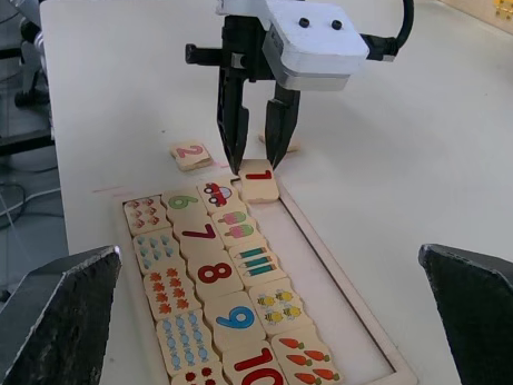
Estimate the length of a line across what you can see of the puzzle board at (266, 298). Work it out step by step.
Real size: about 12.9 cm
Endpoints: (141, 337), (344, 275)
Apparent size = sqrt((344 - 141)^2 + (337 - 275)^2) = 212 px
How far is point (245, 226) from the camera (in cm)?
30.1
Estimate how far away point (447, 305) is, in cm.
9.0
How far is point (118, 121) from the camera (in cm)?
41.5
